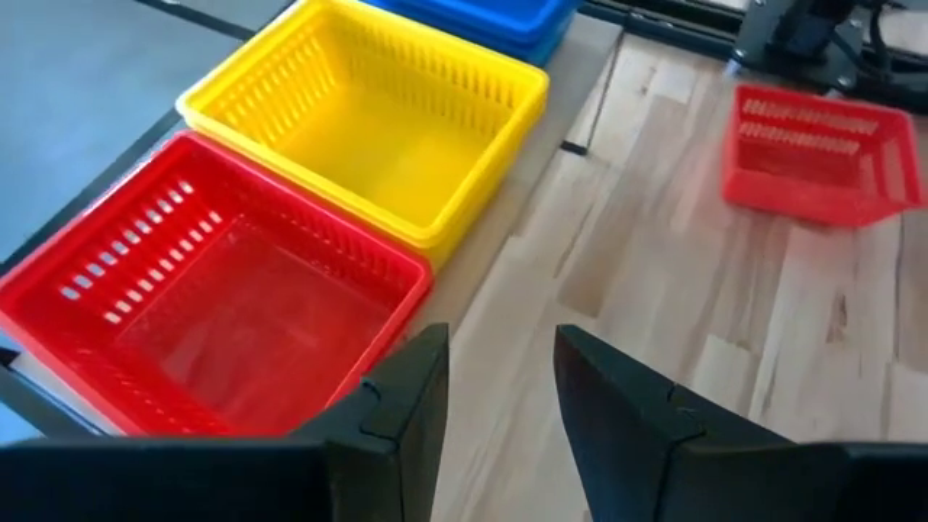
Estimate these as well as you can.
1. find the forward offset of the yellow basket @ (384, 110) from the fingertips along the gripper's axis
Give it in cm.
22.3 cm
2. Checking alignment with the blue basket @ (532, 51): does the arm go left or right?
Right
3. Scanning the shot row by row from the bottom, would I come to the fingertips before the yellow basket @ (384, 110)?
Yes
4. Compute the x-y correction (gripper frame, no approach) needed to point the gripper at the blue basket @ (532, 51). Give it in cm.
Right: 2.7 cm; up: 7.9 cm
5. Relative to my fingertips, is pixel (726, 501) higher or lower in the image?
Lower
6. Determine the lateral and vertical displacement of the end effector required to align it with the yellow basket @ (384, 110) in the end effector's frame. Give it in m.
Left: 0.064 m; up: 0.046 m
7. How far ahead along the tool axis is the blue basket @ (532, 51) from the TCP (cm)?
19.9 cm
